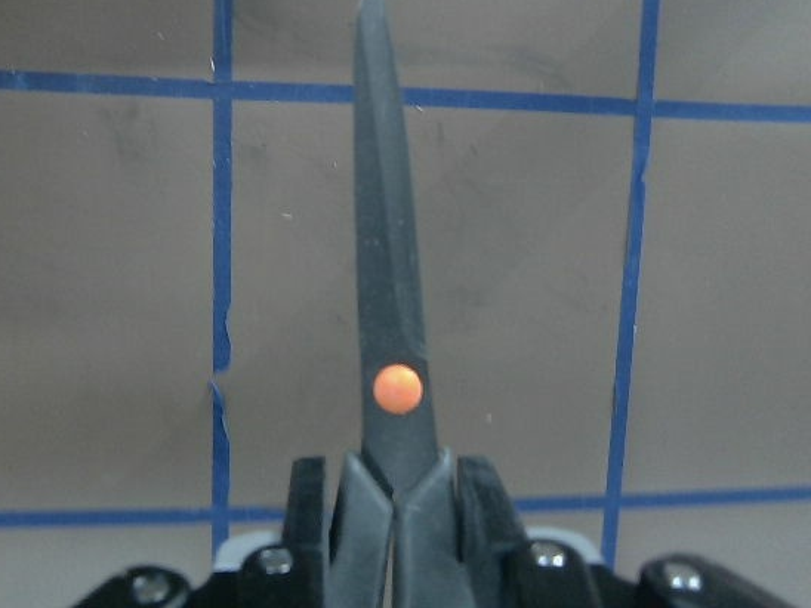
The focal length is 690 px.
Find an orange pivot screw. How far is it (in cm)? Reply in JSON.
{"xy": [398, 386], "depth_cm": 14.5}
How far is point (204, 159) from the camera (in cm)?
37.0
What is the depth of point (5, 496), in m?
0.381
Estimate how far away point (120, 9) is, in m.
0.356
